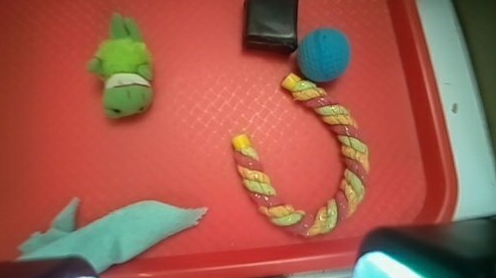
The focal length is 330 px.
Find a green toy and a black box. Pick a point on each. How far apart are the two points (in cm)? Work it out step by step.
Green toy: pixel (123, 71), depth ~ 24.3 cm
Black box: pixel (270, 19), depth ~ 25.7 cm
Difference across the image ~ 12.0 cm
Depth difference = 25.7 - 24.3 = 1.4 cm
Distance = sqrt(difference across the image**2 + depth difference**2) = sqrt(12.0**2 + 1.4**2) = 12.1 cm
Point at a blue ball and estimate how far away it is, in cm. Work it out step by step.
Location: (323, 54)
Opposite edges: (323, 28), (323, 82)
Apparent span = 82 - 28 = 54 px
Physical span ~ 4.1 cm
Depth = focal length * physical span / apparent span = 330 * 4.1 / 54 = 25.1 cm
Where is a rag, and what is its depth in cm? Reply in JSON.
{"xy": [113, 233], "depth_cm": 23.3}
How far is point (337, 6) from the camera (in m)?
0.29
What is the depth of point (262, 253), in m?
0.24
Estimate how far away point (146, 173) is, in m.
0.26
